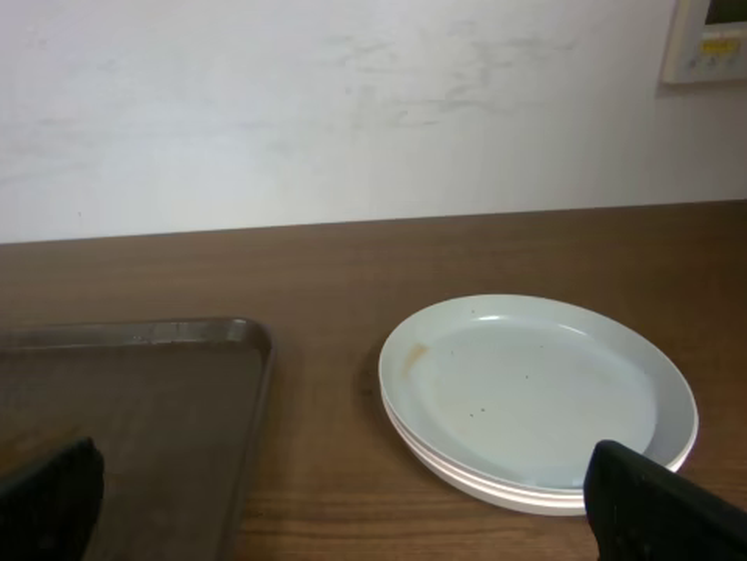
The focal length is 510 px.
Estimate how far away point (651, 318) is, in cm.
40.4
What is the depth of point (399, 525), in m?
0.264
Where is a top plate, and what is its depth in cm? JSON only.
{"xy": [523, 379], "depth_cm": 34.4}
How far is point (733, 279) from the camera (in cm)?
44.5
